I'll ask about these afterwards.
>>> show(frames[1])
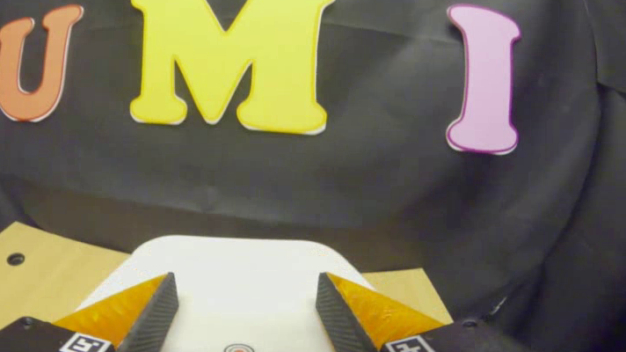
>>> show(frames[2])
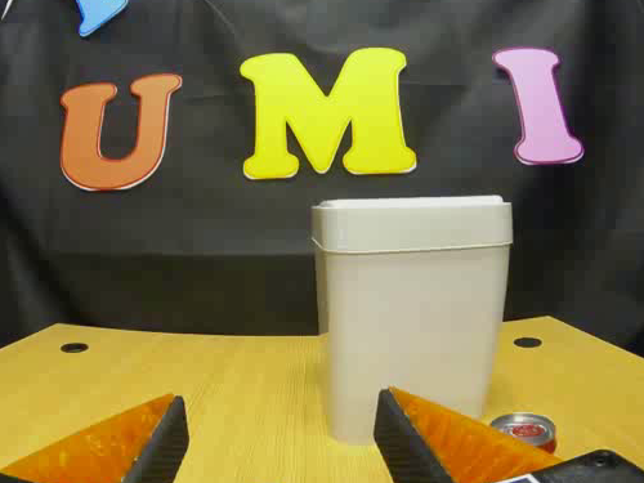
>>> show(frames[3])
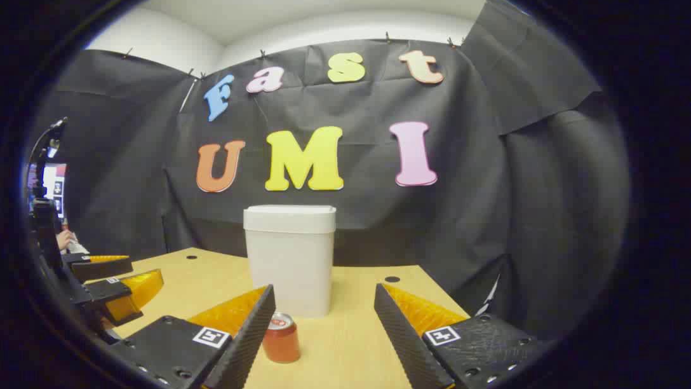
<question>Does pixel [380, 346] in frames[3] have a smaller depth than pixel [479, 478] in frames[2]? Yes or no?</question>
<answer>No.</answer>
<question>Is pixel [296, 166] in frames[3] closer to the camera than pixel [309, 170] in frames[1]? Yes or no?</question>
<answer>No.</answer>
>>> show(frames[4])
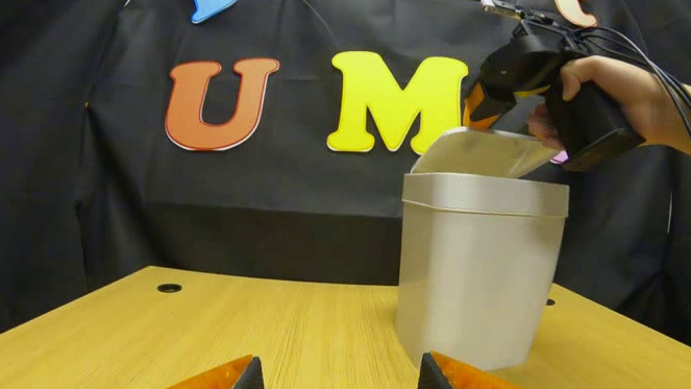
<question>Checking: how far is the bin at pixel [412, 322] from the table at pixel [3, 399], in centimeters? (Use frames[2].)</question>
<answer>51.8</answer>
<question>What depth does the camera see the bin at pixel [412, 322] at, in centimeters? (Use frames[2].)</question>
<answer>35.6</answer>
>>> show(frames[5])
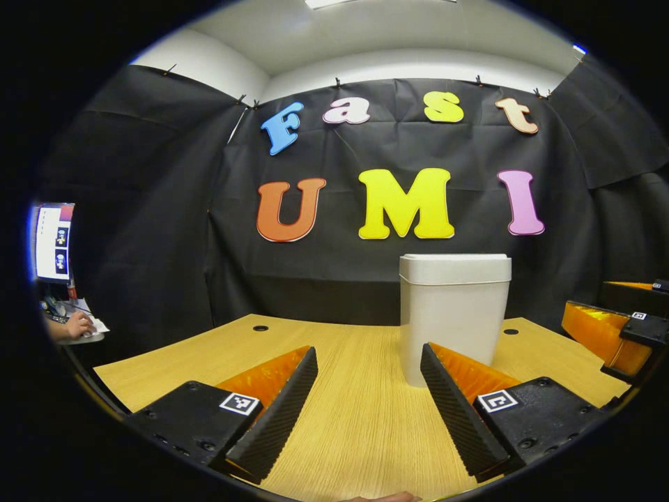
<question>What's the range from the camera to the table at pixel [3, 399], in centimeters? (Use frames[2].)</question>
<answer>38.1</answer>
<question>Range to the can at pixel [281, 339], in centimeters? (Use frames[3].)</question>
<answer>21.0</answer>
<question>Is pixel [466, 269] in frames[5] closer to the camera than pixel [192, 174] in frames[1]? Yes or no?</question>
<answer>Yes.</answer>
